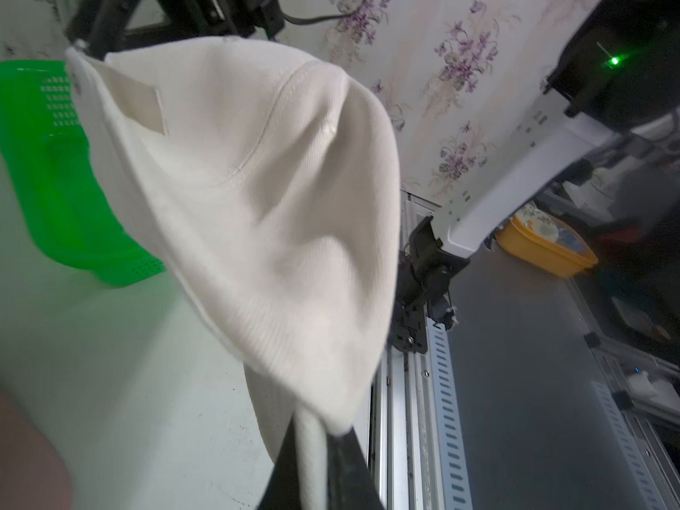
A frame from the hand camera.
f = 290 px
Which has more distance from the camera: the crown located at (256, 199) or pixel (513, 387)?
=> Pixel (513, 387), it's more distant.
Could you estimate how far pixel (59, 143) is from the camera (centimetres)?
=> Its depth is about 43.0 cm.
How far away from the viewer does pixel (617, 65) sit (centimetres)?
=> Around 23.5 cm.
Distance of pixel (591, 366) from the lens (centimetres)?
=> Its depth is about 63.0 cm.
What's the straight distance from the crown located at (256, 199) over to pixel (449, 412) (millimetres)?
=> 436 mm
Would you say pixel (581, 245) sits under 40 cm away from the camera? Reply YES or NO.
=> NO
